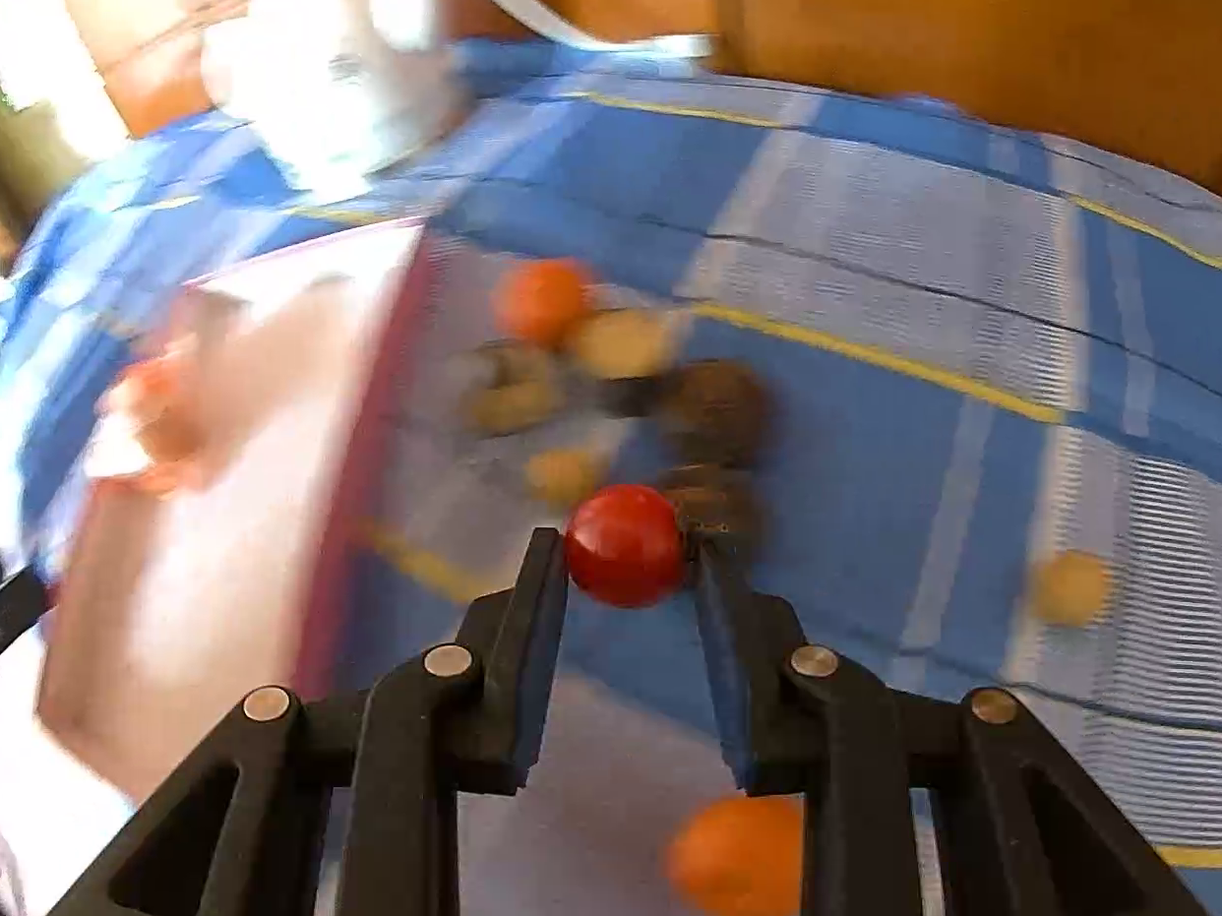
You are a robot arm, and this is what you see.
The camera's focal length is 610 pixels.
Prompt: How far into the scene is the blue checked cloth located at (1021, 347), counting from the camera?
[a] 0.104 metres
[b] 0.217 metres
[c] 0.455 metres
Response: [b]

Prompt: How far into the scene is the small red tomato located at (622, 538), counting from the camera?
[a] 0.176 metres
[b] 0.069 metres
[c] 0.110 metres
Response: [c]

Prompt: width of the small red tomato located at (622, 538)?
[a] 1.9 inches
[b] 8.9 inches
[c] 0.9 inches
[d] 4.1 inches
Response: [c]

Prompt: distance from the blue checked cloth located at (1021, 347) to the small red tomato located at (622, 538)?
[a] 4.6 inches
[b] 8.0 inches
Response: [b]

